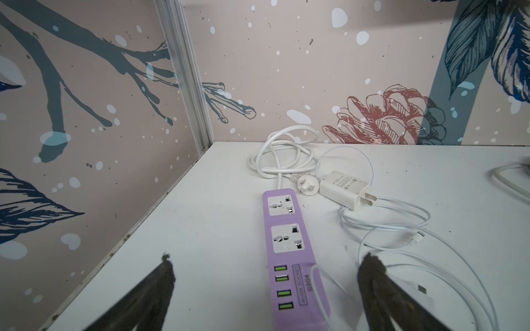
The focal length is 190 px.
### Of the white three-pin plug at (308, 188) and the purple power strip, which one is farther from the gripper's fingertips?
white three-pin plug

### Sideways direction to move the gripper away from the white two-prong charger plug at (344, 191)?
left

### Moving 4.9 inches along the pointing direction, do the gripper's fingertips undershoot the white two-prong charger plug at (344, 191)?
Yes

